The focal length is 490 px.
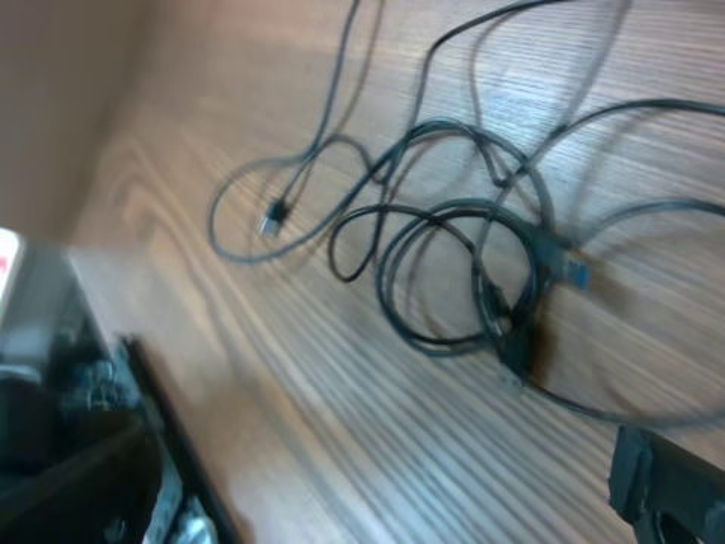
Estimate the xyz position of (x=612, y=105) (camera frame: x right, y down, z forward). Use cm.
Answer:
(11.8, -7.9, 22.2)

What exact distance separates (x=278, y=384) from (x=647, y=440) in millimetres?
309

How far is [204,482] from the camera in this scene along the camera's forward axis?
414 millimetres

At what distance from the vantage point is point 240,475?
37.9 cm

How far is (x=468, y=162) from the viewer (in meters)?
0.277

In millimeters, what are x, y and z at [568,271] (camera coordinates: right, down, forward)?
(97, 0, 223)

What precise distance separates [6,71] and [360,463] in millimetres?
776

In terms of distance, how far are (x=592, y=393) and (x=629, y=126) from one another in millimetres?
121

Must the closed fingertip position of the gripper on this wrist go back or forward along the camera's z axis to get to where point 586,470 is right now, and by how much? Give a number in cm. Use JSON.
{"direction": "forward", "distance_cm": 10.7}

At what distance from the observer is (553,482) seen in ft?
0.692

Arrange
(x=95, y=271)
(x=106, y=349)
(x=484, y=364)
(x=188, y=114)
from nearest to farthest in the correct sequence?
(x=484, y=364)
(x=188, y=114)
(x=106, y=349)
(x=95, y=271)

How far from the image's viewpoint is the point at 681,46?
20.4 cm

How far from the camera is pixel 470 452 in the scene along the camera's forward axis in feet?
0.798

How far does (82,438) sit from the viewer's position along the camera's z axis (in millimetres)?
406

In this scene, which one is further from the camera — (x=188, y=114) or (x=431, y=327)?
(x=188, y=114)

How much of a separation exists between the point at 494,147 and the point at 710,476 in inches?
8.74

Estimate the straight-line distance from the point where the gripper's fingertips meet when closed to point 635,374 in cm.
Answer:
14.7

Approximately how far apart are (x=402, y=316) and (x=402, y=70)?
0.169m

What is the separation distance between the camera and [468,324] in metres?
0.257

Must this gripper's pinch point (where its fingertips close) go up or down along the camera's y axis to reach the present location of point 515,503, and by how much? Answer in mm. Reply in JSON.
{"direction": "down", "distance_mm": 72}

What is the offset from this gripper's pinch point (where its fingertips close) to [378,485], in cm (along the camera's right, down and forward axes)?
(0.4, 8.8, 18.6)

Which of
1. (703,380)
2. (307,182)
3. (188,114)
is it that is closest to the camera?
(703,380)

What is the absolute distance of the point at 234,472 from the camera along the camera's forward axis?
386 millimetres

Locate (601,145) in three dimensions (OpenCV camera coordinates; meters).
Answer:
(0.113, -0.059, 0.222)

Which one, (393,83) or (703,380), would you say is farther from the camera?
(393,83)

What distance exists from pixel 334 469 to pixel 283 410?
0.067m
